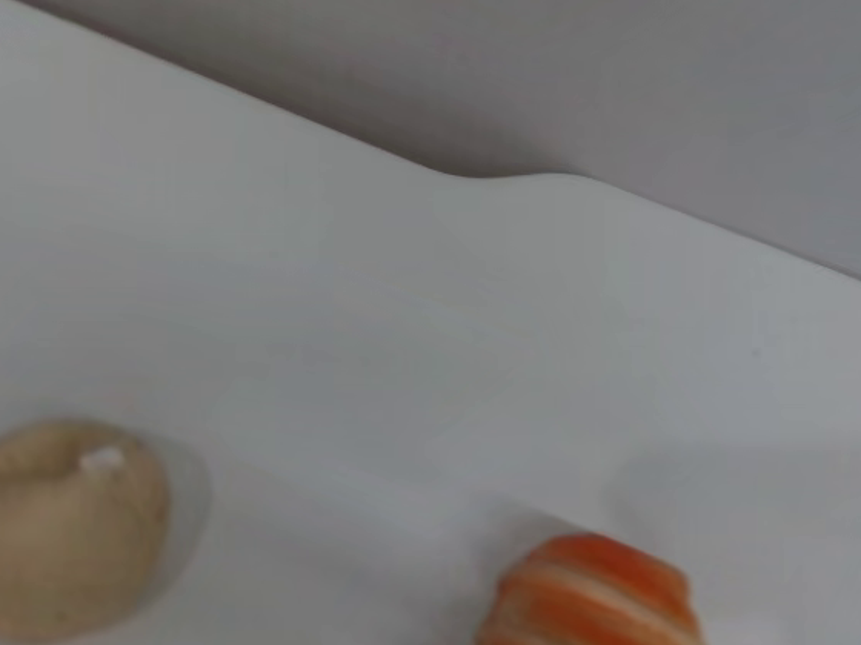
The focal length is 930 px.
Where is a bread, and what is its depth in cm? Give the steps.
Position in the image: (54, 512)
Edges: (55, 421), (55, 641)
Size in pixels = 641 - 421 = 220 px
Physical size: about 6.1 cm
Distance = focal length * physical size / size in pixels = 930 * 6.1 / 220 = 25.8 cm
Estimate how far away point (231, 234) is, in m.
0.336
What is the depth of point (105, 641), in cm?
26.8
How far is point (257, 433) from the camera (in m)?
0.302
